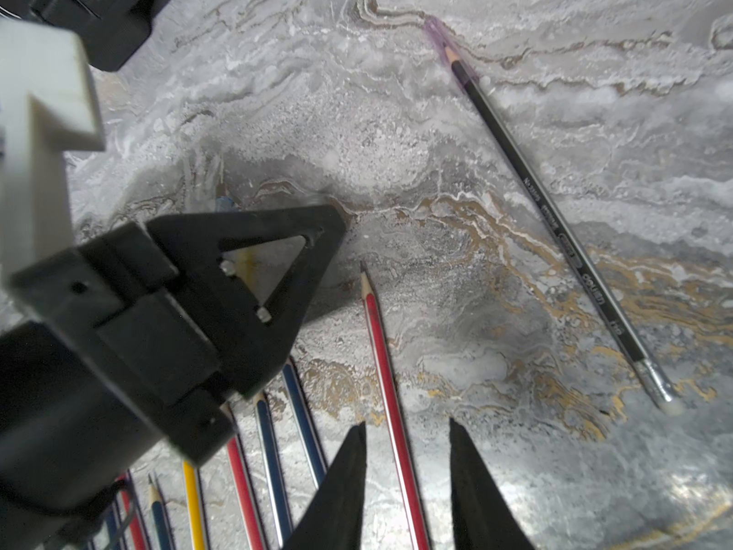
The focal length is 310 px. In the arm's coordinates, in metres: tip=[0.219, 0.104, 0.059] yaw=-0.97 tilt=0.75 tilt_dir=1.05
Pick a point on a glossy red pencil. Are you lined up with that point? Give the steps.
Glossy red pencil: pixel (391, 399)
Where the gripper would land if it went straight down: (455, 409)
Gap right in the picture ~ -0.032 m
Gap up in the picture ~ 0.001 m
Picture right, in the arm's axes = (cos(yaw), sin(yaw)) = (cos(-0.97), sin(-0.97)) = (0.565, -0.825)
Picture up, in the arm's axes = (-sin(yaw), cos(yaw)) = (0.825, 0.565)
Move = gap right * picture right + gap up * picture up = -0.032 * (0.565, -0.825) + 0.001 * (0.825, 0.565) = (-0.017, 0.027) m
Target = tip + move = (0.219, 0.104) + (-0.017, 0.027) = (0.202, 0.131) m
Distance to move = sqrt((-0.017)**2 + 0.027**2) = 0.032 m
Lined up (within 0.02 m)? 0.032 >= 0.02, so no
